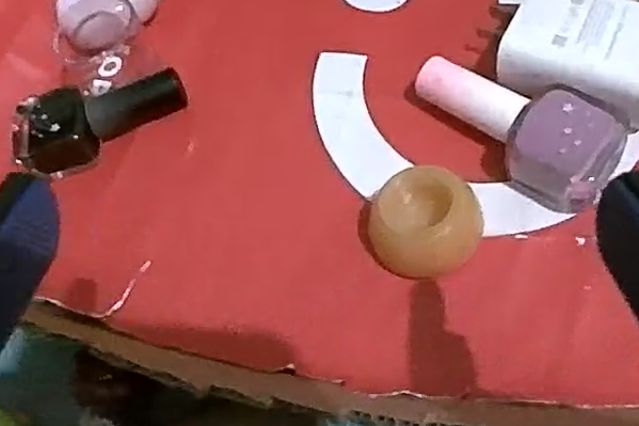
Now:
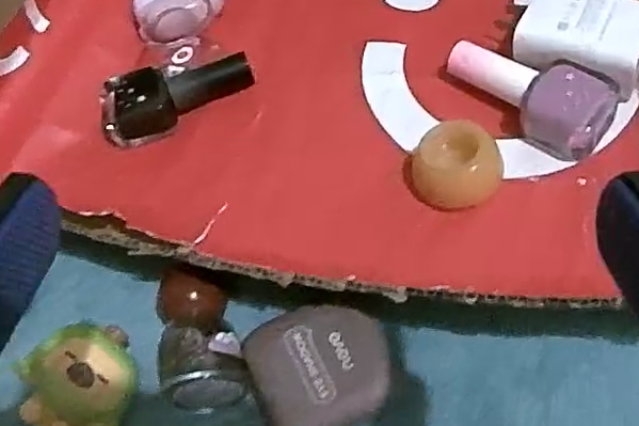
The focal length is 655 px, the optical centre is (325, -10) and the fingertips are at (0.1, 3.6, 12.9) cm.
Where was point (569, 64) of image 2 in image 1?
[567, 90]
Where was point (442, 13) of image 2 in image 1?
[412, 15]
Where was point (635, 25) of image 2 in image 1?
out of view
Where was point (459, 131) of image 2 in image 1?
[428, 180]
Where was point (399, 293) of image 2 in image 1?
[342, 411]
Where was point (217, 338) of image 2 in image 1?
out of view
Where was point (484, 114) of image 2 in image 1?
[461, 150]
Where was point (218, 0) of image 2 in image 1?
[148, 2]
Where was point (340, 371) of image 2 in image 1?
out of view
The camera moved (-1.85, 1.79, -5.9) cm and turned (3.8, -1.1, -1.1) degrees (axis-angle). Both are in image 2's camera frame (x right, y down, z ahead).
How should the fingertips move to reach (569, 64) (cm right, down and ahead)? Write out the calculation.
Same point in image 1: (567, 90)
Lens distortion: large, but it has little effect on this depth
Without the rotation = (567, 90) rotated by (-3.8, 1.1, 1.1) degrees = (582, 141)
Disparity in y = 141 - 64 = 77 px
Pixels from centre = 141 - (-10) = 151 px
Depth = (focal length * move down - pixels from centre * move ahead) / disparity = (655 * 1.79 - 151 * (-5.9)) / 77 = (1172.45 - (-890.9)) / 77 = 2063.35 / 77 = 26.8 cm
Right of the camera ~ 10.5 cm
Down from the camera ~ 3.2 cm
Offset = (right, down, depth) - fingertips = (10.5, 3.2, 26.8) - (0.1, 3.6, 12.9) = (10.4, -0.4, 13.9) cm
Would the fingertips close on that exact spot? no
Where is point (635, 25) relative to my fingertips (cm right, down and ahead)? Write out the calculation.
Same point in image 1: out of view, so can't triangulate
Depth ~ 26.9 cm
Right of the camera ~ 13.8 cm
Down from the camera ~ 1.5 cm
Offset = (right, down, depth) - fingertips = (13.8, 1.5, 26.9) - (0.1, 3.6, 12.9) = (13.7, -2.1, 14.0) cm
Would the fingertips close on that exact spot? no
